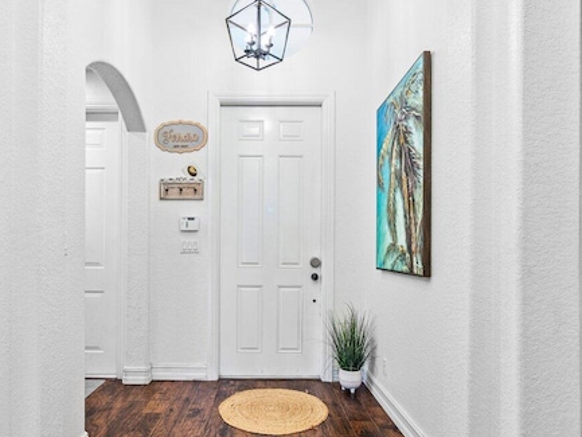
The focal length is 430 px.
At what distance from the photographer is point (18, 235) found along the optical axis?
158cm

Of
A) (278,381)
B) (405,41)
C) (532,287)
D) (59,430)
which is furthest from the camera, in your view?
(278,381)

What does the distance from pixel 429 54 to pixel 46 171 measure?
1.81 meters

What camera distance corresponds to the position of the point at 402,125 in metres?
2.50

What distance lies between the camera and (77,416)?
6.52 ft

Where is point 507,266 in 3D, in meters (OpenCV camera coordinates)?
(0.75, 0.17, 1.49)

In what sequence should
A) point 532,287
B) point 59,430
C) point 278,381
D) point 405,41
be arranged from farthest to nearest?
point 278,381 → point 405,41 → point 59,430 → point 532,287

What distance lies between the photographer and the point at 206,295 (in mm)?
3342

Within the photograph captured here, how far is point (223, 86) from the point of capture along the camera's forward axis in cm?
346

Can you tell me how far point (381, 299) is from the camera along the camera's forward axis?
2.96 meters

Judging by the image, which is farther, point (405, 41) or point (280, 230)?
point (280, 230)

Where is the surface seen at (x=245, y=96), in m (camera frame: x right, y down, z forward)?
(-0.37, -0.97, 3.45)

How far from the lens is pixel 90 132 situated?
11.6ft

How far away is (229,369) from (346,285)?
1.17 metres

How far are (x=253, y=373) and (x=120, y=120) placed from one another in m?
2.34

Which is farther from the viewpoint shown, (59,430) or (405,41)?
(405,41)

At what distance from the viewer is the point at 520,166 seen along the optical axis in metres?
1.45

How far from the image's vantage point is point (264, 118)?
3521 mm

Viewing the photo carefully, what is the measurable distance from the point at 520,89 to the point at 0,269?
1.92 metres

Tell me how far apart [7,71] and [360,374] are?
2824 millimetres

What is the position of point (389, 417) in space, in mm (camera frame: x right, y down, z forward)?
(622, 1268, 2649)

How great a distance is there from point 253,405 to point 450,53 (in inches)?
94.0

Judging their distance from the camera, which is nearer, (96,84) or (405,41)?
(405,41)
